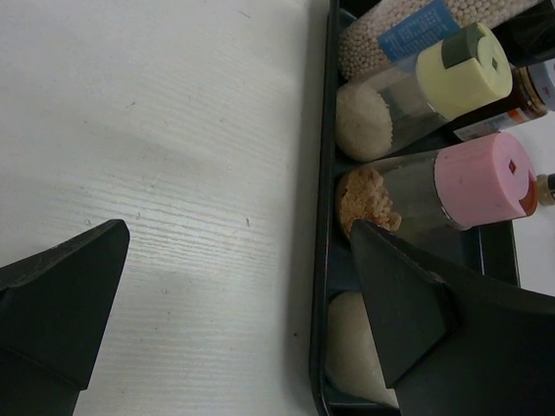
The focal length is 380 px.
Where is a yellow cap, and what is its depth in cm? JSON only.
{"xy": [465, 73], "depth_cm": 20.9}
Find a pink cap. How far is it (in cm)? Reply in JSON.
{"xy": [484, 175], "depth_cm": 19.4}
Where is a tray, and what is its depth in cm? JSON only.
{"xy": [484, 249], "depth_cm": 36.7}
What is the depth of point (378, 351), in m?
0.118
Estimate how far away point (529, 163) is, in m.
0.212
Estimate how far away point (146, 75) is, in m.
0.218
